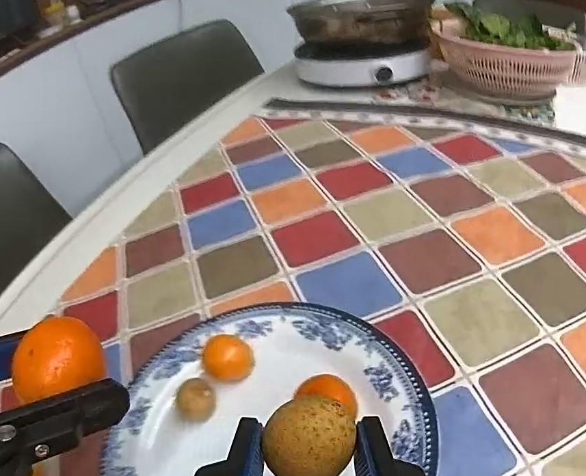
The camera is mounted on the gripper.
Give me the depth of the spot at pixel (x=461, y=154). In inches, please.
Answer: Its depth is about 18.6 inches.
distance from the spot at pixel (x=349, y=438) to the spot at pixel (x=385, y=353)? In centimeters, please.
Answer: roughly 17.0 centimeters
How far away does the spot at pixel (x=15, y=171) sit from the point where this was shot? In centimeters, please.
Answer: Close to 74.5 centimeters.
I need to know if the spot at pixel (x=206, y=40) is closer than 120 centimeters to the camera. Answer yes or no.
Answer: yes
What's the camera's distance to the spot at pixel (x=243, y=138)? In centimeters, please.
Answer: Roughly 60.7 centimeters.
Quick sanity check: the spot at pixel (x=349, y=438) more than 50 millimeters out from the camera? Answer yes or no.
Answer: yes
